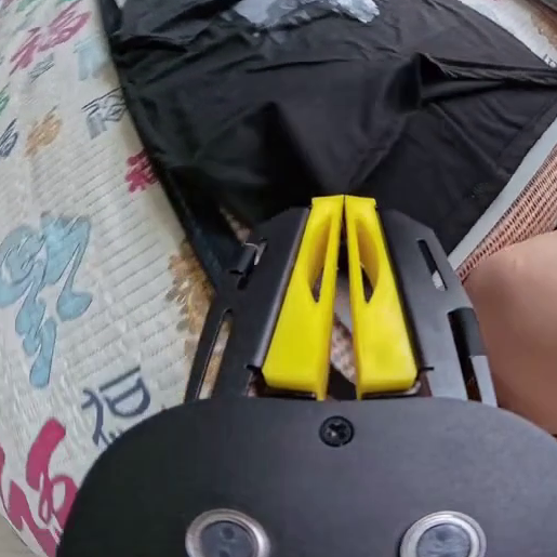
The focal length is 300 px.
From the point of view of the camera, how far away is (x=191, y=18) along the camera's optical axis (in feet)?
1.147

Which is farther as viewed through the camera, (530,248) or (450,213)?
(450,213)

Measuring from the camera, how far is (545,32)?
31.0cm

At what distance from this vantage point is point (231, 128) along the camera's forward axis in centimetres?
29.6

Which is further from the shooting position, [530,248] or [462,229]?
[462,229]

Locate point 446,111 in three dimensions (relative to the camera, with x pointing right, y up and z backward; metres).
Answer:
(0.190, 0.184, -0.274)

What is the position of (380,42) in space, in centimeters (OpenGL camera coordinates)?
(12.8, 31.2, -30.7)

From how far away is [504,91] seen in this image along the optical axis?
0.271m

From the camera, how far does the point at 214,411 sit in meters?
0.061

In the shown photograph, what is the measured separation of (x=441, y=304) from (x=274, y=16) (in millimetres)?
469

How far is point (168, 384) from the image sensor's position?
25.8 cm

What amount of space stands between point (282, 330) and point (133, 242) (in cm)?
26.9

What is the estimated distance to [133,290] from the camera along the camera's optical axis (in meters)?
0.285

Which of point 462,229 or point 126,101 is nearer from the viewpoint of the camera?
point 462,229

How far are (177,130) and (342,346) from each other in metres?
0.275

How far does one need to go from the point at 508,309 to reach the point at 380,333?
19.0cm

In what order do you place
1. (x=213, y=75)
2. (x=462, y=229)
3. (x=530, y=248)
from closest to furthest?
(x=530, y=248) → (x=462, y=229) → (x=213, y=75)

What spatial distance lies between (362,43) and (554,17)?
1.865 ft

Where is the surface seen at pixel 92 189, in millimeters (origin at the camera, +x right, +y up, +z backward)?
(-224, 88, -320)

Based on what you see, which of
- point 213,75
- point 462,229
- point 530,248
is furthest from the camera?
point 213,75

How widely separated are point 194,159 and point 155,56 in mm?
205

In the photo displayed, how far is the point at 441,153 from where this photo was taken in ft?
0.870

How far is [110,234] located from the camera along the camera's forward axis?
0.304 meters
